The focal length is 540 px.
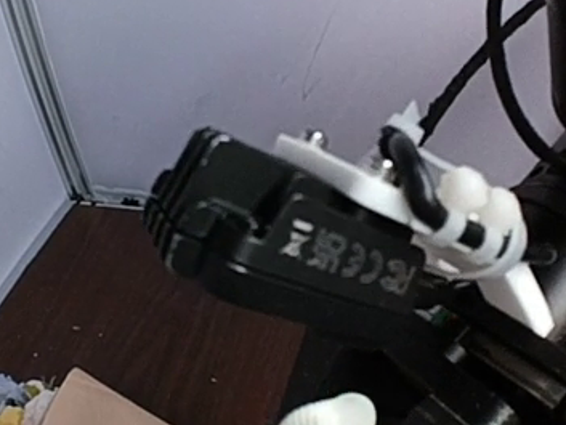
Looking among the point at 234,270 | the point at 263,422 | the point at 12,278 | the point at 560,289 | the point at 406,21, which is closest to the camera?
the point at 234,270

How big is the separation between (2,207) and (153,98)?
26.0 centimetres

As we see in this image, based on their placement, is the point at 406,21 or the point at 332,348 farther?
the point at 406,21

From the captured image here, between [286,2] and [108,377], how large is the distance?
462 millimetres

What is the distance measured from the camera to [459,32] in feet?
1.848

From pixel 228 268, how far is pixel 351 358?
0.254 ft

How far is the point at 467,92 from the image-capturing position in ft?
1.985

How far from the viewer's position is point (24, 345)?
22.74 inches

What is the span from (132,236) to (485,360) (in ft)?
2.101

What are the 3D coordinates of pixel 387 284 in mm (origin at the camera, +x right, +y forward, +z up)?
(20, 102, -14)

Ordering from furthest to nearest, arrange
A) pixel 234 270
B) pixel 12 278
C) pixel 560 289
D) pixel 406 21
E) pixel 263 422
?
pixel 12 278 → pixel 406 21 → pixel 263 422 → pixel 560 289 → pixel 234 270

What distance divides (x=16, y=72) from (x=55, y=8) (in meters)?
0.108

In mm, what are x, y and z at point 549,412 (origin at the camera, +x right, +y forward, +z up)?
(63, 113, -49)

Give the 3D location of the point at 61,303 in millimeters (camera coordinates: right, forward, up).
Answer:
(-273, 626, -116)

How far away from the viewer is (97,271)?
0.667 m

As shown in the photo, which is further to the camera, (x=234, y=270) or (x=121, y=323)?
(x=121, y=323)

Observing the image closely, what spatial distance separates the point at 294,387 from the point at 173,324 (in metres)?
0.453

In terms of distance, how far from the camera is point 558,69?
13.3 cm

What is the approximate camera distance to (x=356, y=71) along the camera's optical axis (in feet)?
2.047

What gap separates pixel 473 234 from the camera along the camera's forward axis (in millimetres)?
109

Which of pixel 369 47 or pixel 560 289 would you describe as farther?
pixel 369 47

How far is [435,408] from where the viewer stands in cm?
12.3

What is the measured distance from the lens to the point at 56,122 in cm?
75.9
